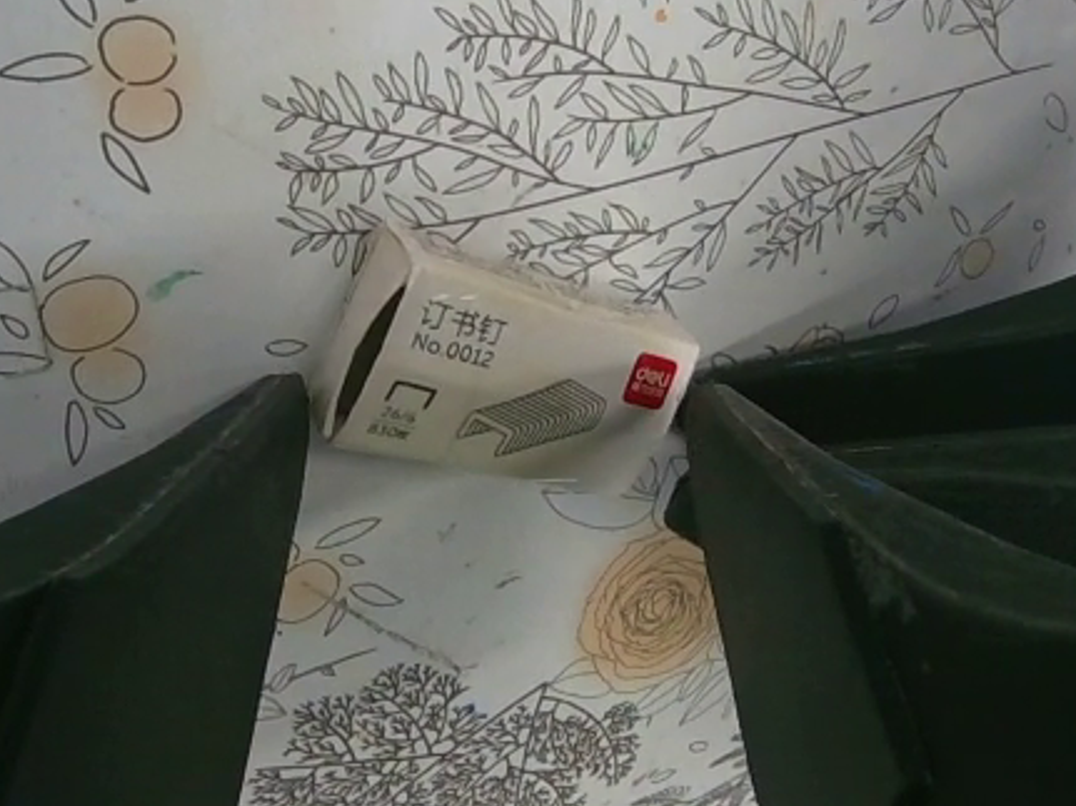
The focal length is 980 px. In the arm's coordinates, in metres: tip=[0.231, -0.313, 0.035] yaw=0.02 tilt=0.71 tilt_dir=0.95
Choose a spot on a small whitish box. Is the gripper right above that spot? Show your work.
Small whitish box: at (478, 363)
Spot straight below the gripper: (495, 401)
Offset right in the image ≈ -0.005 m
Offset up in the image ≈ 0.008 m
Image right, in the arm's axes = (cos(yaw), sin(yaw)) = (cos(0.02), sin(0.02)) = (1.000, 0.020)
Image up, in the arm's axes = (-sin(yaw), cos(yaw)) = (-0.020, 1.000)
Move = offset right × image right + offset up × image up = -0.005 × (1.000, 0.020) + 0.008 × (-0.020, 1.000) = (-0.005, 0.008) m
Target = tip + move = (0.231, -0.313) + (-0.005, 0.008) = (0.226, -0.305) m
Distance to move = √((-0.005)² + 0.008²) = 0.009 m
Lined up (within 0.02 m)? 0.009 < 0.02, so yes
